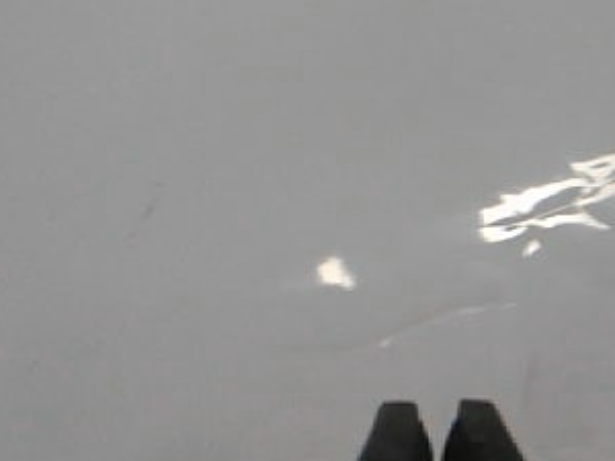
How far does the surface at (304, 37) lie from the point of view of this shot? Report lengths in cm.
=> ~25.5 cm
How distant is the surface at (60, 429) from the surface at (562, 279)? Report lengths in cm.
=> ~12.5 cm
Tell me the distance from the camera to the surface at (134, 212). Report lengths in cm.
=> ~25.1 cm
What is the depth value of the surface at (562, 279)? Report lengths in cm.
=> ~25.0 cm
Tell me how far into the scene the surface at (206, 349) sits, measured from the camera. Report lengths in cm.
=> ~24.9 cm
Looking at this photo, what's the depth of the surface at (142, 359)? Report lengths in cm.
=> ~24.9 cm
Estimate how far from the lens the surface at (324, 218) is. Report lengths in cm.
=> ~25.1 cm
